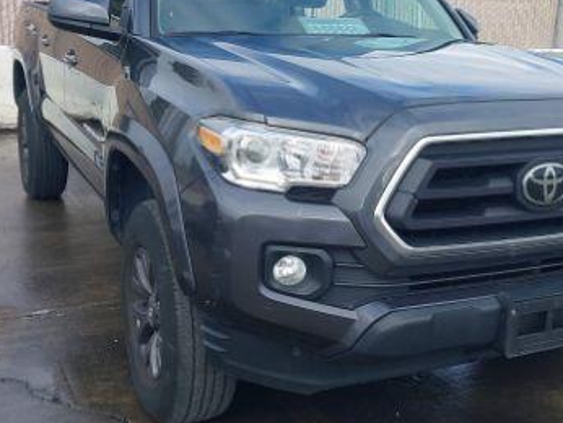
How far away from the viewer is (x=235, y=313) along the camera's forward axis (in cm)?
283

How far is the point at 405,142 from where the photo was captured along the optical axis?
2.72m

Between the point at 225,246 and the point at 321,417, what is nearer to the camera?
the point at 225,246

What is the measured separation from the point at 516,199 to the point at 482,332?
0.44m

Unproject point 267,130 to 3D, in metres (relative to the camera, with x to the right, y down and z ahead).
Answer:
(-0.04, -0.25, 2.80)

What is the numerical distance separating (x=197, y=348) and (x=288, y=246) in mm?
667

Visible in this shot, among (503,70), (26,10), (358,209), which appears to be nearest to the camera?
(358,209)

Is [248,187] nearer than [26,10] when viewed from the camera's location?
Yes

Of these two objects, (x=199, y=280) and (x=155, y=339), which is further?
(x=155, y=339)

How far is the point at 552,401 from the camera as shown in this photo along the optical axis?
3.76 meters

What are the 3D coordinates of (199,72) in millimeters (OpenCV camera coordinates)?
(-286, -487, 3149)

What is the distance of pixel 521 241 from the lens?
2.88 m

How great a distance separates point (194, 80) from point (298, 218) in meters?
0.75

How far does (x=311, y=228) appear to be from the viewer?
8.87ft

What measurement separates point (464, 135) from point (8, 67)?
7989 millimetres

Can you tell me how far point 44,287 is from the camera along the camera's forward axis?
5.09m

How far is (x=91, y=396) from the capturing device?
12.5ft

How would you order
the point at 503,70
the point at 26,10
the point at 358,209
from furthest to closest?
the point at 26,10
the point at 503,70
the point at 358,209

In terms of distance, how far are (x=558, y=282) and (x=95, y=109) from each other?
7.78ft

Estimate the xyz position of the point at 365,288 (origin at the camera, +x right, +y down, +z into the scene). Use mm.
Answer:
(258, 237, 2755)

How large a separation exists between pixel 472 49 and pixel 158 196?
1.65 m

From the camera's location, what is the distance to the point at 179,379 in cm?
324

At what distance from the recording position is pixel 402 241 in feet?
8.91
